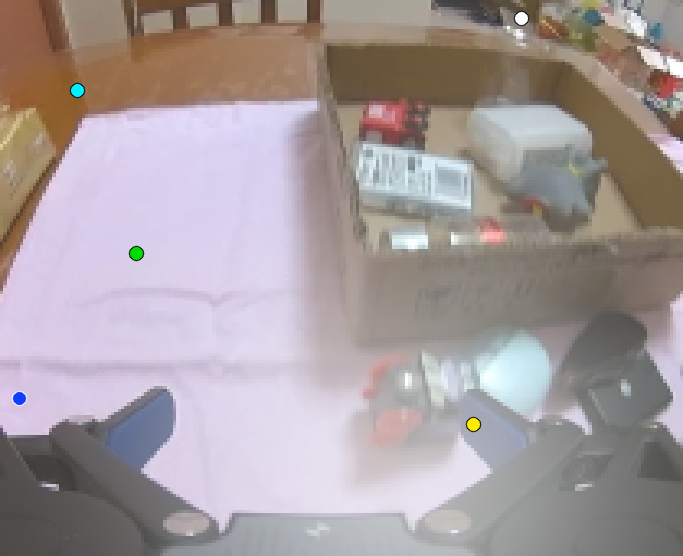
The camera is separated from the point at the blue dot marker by 8 inches.
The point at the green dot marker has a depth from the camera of 11 inches.
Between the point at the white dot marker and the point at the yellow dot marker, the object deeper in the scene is the point at the white dot marker.
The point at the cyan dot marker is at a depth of 17 inches.
